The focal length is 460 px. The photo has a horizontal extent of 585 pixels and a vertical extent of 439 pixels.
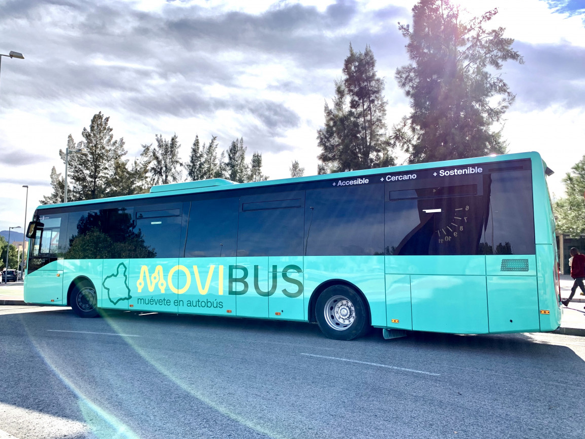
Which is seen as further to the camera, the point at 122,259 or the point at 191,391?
the point at 122,259

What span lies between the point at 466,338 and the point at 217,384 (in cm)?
586

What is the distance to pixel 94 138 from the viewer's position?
1562 inches

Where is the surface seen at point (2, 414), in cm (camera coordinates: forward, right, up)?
(440, -277, -186)

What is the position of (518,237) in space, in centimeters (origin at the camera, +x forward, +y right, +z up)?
(730, 357, -28)

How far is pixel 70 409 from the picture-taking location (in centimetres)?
454

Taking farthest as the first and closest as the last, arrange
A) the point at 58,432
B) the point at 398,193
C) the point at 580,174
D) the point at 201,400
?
the point at 580,174, the point at 398,193, the point at 201,400, the point at 58,432

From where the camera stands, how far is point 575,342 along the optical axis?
343 inches

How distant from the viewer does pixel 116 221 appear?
12193 mm

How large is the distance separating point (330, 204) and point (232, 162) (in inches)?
1550

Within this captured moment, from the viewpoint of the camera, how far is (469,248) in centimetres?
766

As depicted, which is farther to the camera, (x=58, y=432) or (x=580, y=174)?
(x=580, y=174)

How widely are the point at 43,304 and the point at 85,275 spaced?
195cm

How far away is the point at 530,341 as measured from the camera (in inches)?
345

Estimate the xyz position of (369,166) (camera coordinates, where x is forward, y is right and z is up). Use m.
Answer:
(29.31, 4.91, 3.39)

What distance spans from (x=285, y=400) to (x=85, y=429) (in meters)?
1.90

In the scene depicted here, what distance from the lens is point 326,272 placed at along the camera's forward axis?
886 cm

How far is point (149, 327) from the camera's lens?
10526mm

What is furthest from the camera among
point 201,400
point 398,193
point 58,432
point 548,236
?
point 398,193

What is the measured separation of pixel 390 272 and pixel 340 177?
215 cm

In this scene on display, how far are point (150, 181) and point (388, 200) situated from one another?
39.0 metres

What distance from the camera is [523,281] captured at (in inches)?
284
